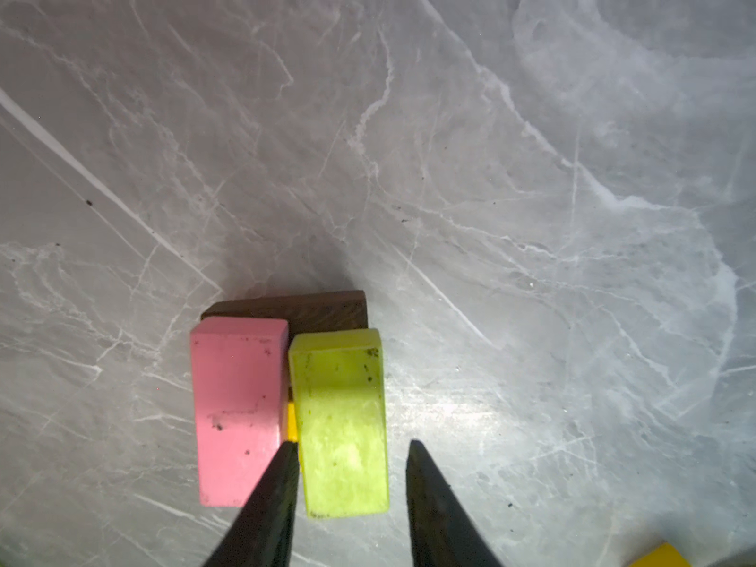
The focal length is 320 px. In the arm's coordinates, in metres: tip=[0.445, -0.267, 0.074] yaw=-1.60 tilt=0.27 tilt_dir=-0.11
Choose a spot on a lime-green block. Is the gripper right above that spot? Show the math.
Lime-green block: pixel (333, 361)
Spot straight below the gripper: (348, 434)
Gap right in the picture ≈ -0.005 m
Gap up in the picture ≈ 0.024 m
Picture right, in the arm's axes = (cos(yaw), sin(yaw)) = (cos(-1.60), sin(-1.60)) = (-0.029, -1.000)
Picture up, in the arm's axes = (-sin(yaw), cos(yaw)) = (1.000, -0.029)
Move = gap right × picture right + gap up × picture up = -0.005 × (-0.029, -1.000) + 0.024 × (1.000, -0.029) = (0.024, 0.004) m
Goal = tip + move = (0.445, -0.267) + (0.024, 0.004) = (0.469, -0.263) m
Length of the move = √(0.024² + 0.004²) = 0.024 m
Lined up (within 0.02 m)? 0.024 ≥ 0.02, so no
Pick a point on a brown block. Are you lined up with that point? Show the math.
Brown block: pixel (337, 310)
Spot straight below the gripper: (348, 434)
Gap right in the picture ≈ -0.004 m
Gap up in the picture ≈ 0.036 m
Picture right, in the arm's axes = (cos(yaw), sin(yaw)) = (cos(-1.60), sin(-1.60)) = (-0.029, -1.000)
Picture up, in the arm's axes = (-sin(yaw), cos(yaw)) = (1.000, -0.029)
Move = gap right × picture right + gap up × picture up = -0.004 × (-0.029, -1.000) + 0.036 × (1.000, -0.029) = (0.036, 0.003) m
Goal = tip + move = (0.445, -0.267) + (0.036, 0.003) = (0.481, -0.264) m
Length of the move = √(0.036² + 0.003²) = 0.036 m
Lined up (within 0.02 m)? 0.036 ≥ 0.02, so no
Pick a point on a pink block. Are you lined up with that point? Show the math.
Pink block: pixel (239, 369)
Spot straight below the gripper: (348, 434)
Gap right in the picture ≈ -0.035 m
Gap up in the picture ≈ 0.022 m
Picture right, in the arm's axes = (cos(yaw), sin(yaw)) = (cos(-1.60), sin(-1.60)) = (-0.029, -1.000)
Picture up, in the arm's axes = (-sin(yaw), cos(yaw)) = (1.000, -0.029)
Move = gap right × picture right + gap up × picture up = -0.035 × (-0.029, -1.000) + 0.022 × (1.000, -0.029) = (0.023, 0.034) m
Goal = tip + move = (0.445, -0.267) + (0.023, 0.034) = (0.468, -0.233) m
Length of the move = √(0.023² + 0.034²) = 0.041 m
Lined up (within 0.02 m)? 0.041 ≥ 0.02, so no
